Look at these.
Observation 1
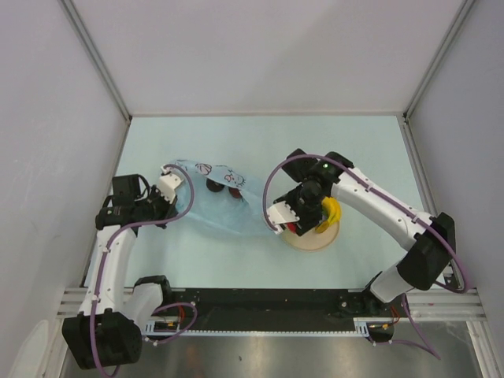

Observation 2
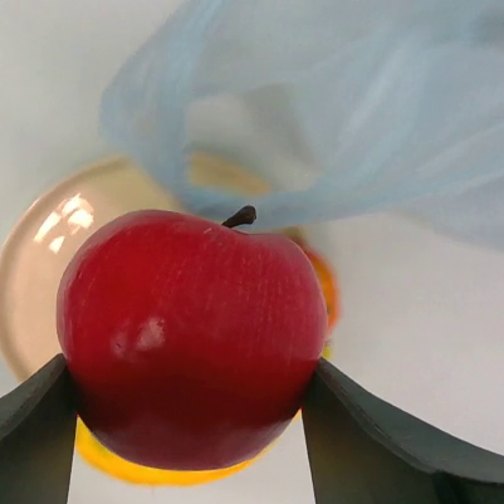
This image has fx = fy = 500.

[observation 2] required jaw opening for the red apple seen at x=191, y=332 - 68 millimetres
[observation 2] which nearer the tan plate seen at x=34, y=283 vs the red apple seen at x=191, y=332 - The red apple
